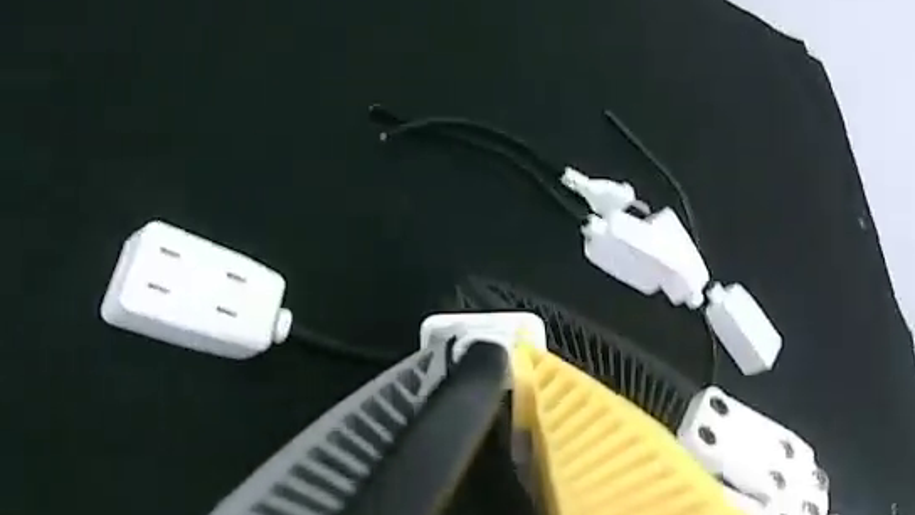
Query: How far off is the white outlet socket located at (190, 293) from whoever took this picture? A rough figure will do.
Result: 24 centimetres.
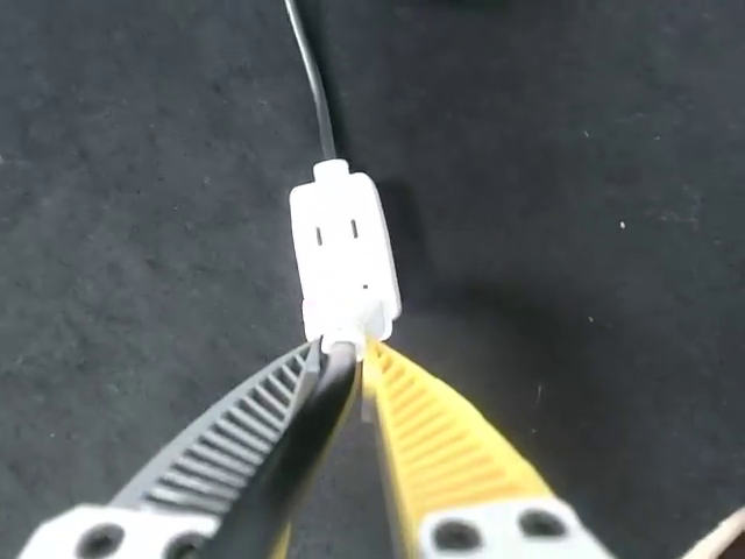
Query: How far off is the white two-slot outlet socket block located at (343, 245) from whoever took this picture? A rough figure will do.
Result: 16 centimetres.
